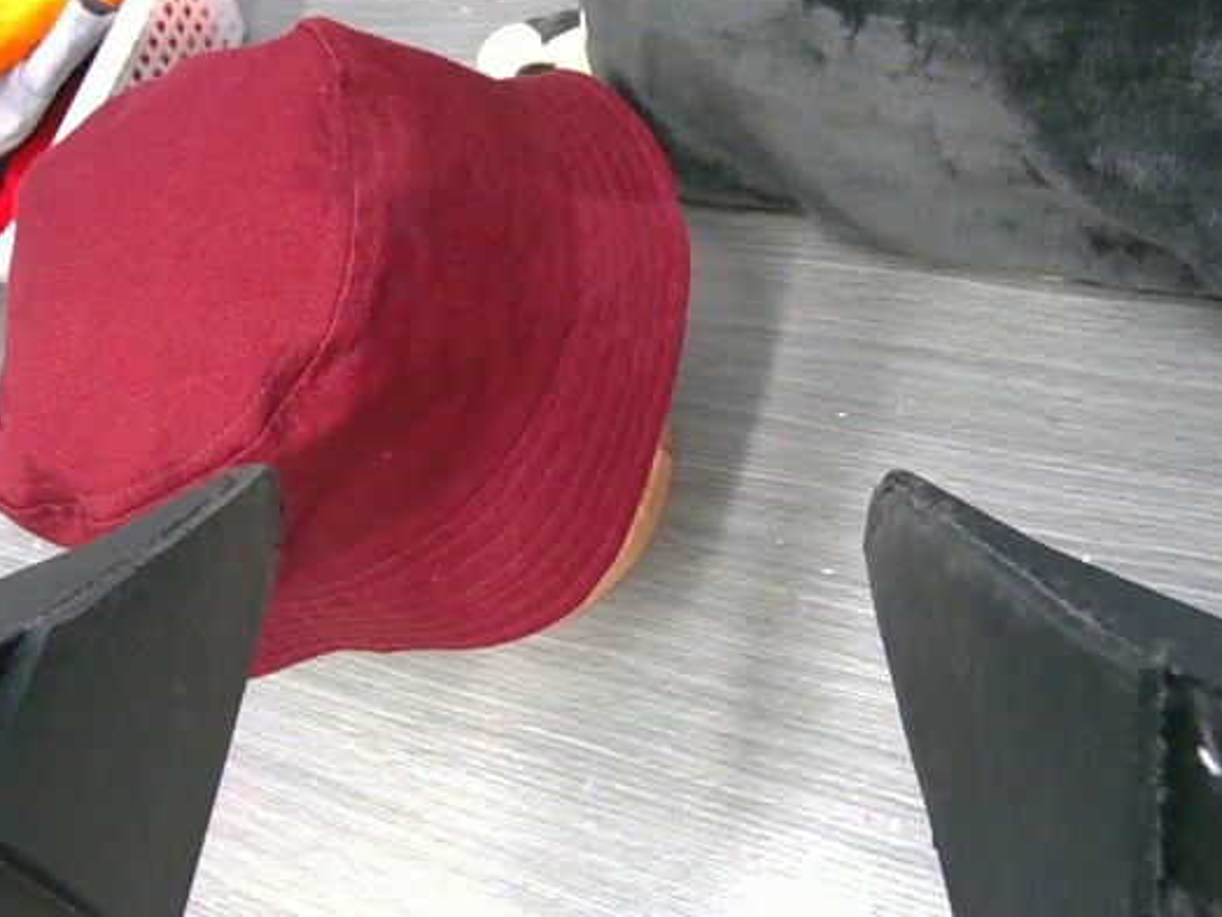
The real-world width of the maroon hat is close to 19.1 cm.
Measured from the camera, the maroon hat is 23.6 cm away.
